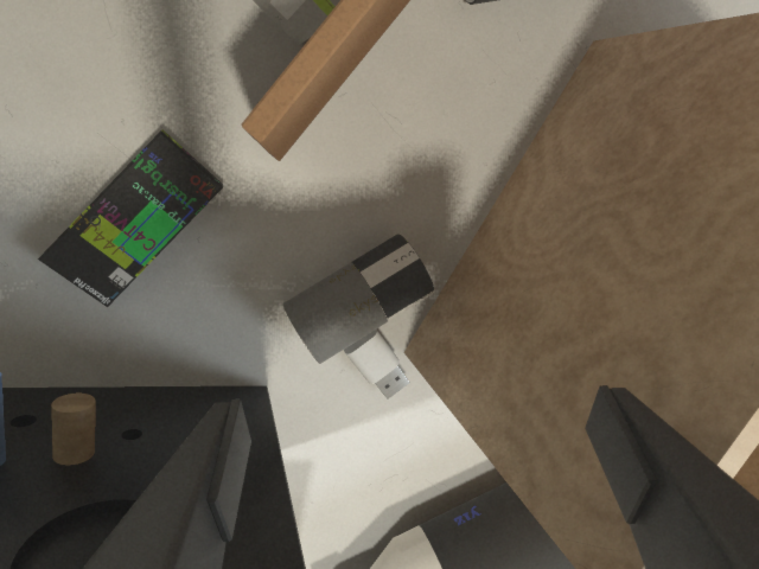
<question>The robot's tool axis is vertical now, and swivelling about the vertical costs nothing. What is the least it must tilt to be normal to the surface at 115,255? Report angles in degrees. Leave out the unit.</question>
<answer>0</answer>
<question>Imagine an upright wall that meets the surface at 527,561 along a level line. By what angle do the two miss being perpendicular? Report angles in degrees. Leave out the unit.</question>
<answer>40</answer>
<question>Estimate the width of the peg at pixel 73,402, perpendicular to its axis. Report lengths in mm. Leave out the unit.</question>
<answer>11</answer>
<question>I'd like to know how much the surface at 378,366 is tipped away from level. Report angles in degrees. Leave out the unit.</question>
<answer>0</answer>
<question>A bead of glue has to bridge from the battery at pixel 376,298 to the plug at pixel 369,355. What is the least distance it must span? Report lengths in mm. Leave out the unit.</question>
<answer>6</answer>
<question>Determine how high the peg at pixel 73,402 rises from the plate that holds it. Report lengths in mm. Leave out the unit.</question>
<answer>17</answer>
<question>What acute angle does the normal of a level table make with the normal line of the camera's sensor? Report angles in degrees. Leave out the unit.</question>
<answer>26</answer>
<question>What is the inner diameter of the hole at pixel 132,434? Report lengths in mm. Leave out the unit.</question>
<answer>6</answer>
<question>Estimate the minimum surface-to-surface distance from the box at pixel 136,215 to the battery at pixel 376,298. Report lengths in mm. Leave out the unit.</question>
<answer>42</answer>
